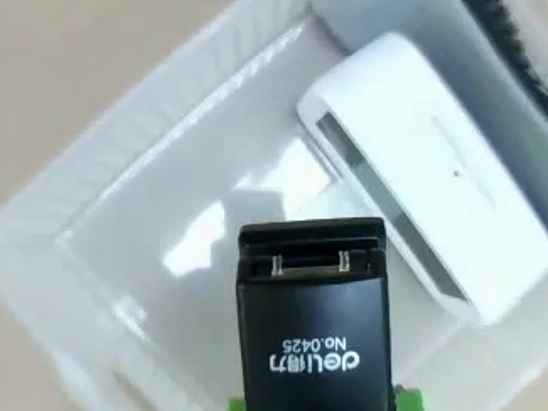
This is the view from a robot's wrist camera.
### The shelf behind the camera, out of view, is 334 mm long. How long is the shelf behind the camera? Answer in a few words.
334 mm

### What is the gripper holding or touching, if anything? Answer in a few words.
A black Deli stapler

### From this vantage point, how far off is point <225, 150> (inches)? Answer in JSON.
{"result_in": 12.7}

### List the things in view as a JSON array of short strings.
["black stapler", "white plastic container", "white rounded object with a dark slot", "dark bristly object", "green gripper tips", "beige surface"]

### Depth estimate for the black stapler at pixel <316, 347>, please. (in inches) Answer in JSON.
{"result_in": 4.4}

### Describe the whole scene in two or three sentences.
A black object with white lettering is in the foreground, with bits of green on either side of it at the bottom edge. Behind it is a white plastic container on a beige surface, with a white rounded object that has a dark slot lying inside. Part of something dark and bristly shows at the top right.

